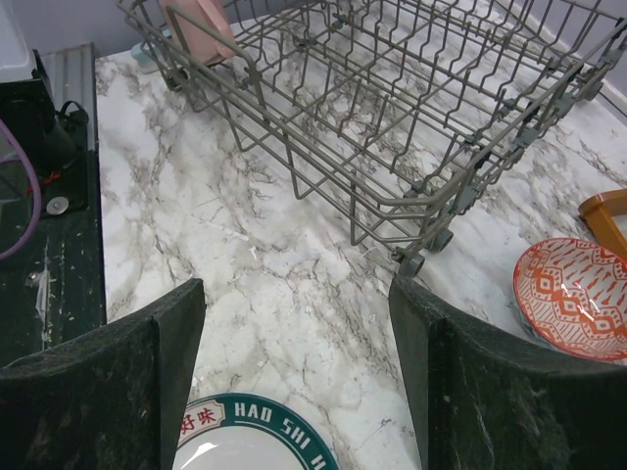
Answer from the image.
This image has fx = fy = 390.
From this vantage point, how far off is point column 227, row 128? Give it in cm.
around 56.5 cm
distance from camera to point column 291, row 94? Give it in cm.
around 58.9 cm
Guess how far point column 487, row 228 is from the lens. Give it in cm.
around 45.0 cm
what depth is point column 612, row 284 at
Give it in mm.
around 366 mm
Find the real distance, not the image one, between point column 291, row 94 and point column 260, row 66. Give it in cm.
around 9.5 cm
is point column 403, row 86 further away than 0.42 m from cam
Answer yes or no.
yes
